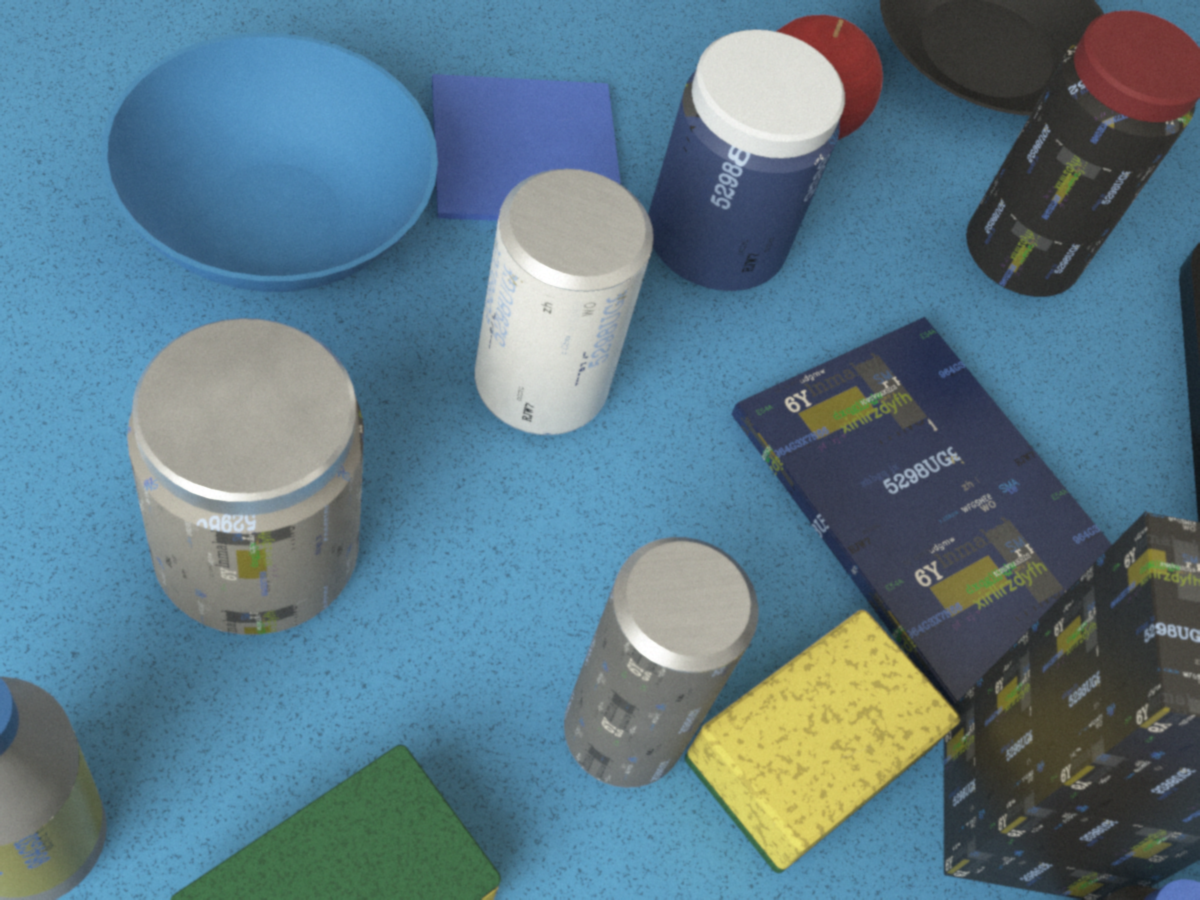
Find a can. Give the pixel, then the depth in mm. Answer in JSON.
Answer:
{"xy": [560, 298], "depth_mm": 611}

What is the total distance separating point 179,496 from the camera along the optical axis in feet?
1.77

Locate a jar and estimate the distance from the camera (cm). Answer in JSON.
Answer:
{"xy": [248, 473], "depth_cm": 53.7}

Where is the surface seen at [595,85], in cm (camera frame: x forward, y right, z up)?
(82.6, -0.3, 20.5)

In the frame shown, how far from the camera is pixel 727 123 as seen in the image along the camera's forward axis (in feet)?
2.21

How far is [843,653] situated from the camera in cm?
62.9

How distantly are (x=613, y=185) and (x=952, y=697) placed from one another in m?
0.27

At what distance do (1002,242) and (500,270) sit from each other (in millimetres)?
298

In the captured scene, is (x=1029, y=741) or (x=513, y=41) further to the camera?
(x=513, y=41)

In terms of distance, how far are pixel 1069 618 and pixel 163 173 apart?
47.7 centimetres

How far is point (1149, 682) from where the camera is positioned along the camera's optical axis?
1.554 feet

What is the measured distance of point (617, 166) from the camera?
0.80 meters

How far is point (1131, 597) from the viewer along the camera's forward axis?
49.8 centimetres

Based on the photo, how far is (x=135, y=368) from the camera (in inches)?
27.12

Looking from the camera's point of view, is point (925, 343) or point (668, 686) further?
point (925, 343)

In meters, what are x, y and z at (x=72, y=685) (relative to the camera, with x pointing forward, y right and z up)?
(0.606, -0.218, -0.097)

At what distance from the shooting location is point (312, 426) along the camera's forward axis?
1.809 feet

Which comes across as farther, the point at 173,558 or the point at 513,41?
the point at 513,41

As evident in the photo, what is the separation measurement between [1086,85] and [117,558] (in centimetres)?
49.2
